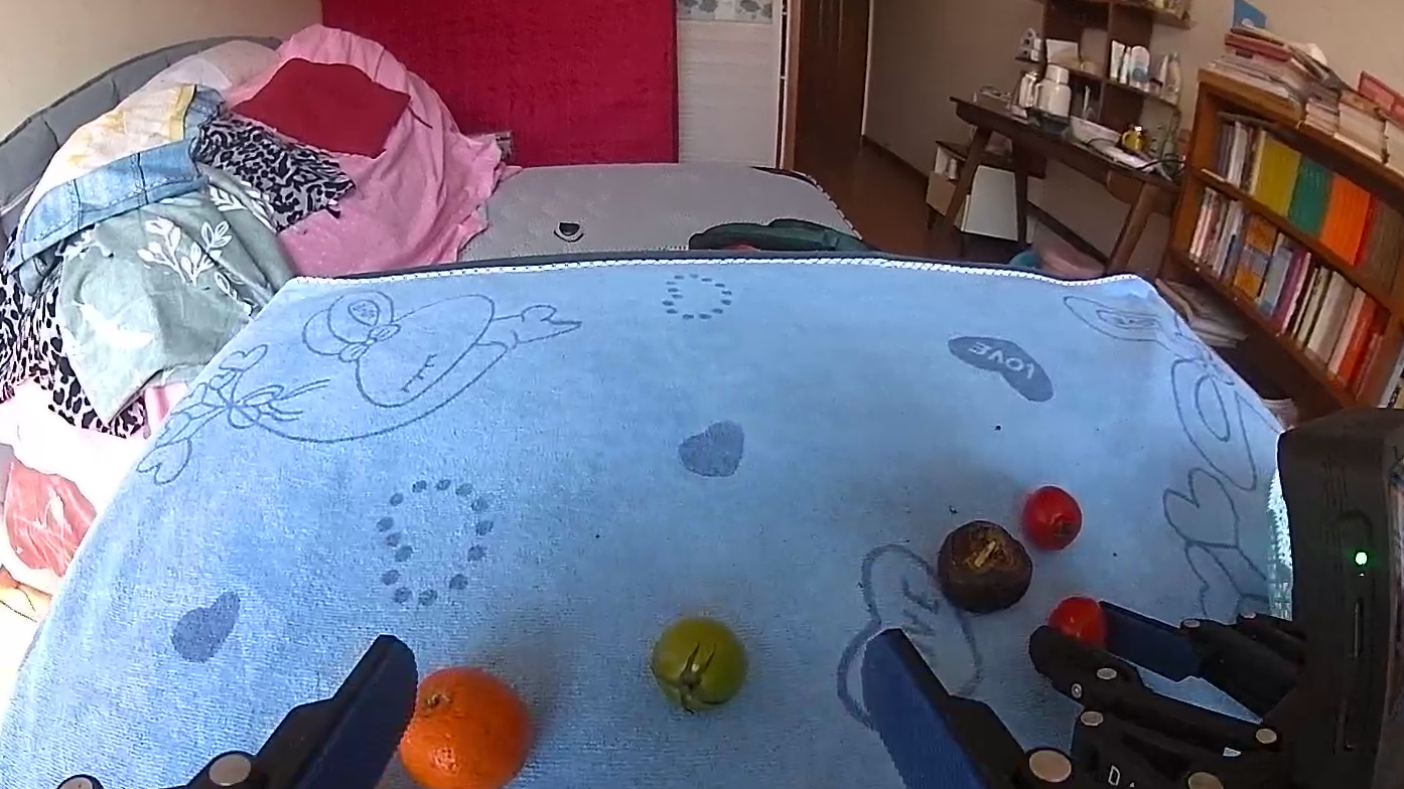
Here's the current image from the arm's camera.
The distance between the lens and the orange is 15 cm.
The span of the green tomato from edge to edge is 3 cm.
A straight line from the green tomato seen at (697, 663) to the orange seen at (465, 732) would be 7 cm long.
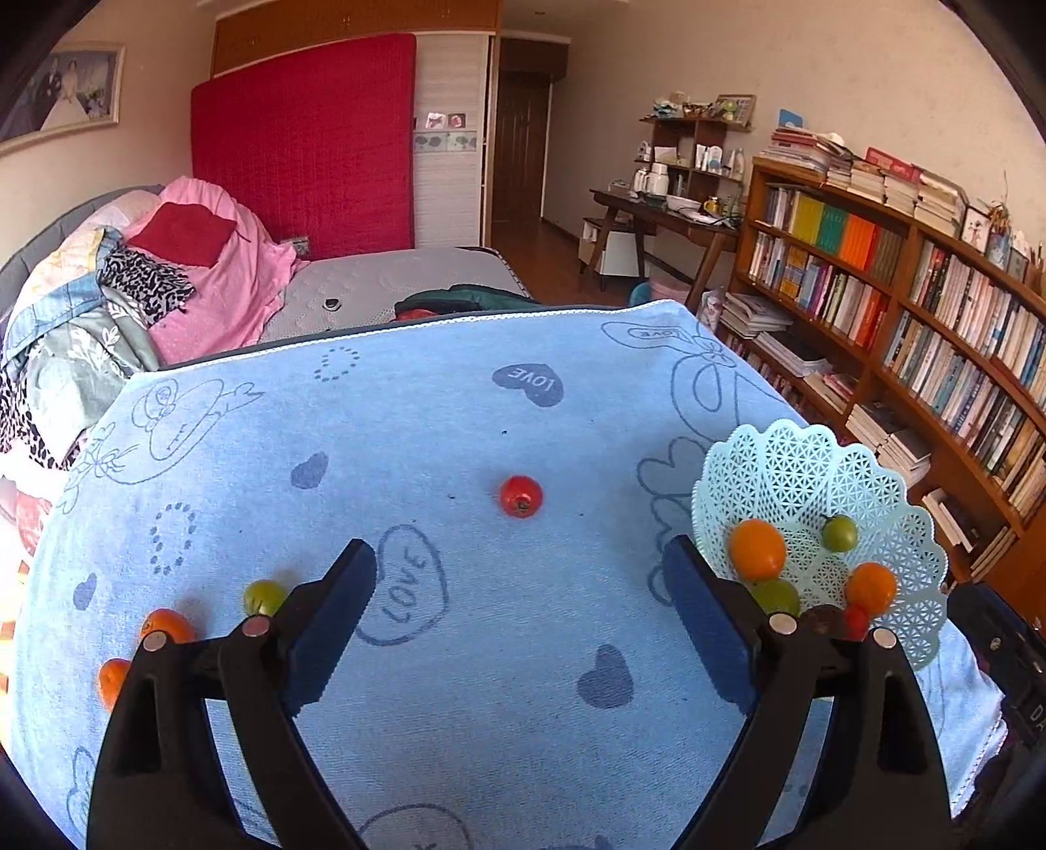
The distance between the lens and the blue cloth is 35 cm.
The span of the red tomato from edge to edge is 3 cm.
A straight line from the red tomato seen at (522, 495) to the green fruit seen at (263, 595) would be 17 cm long.
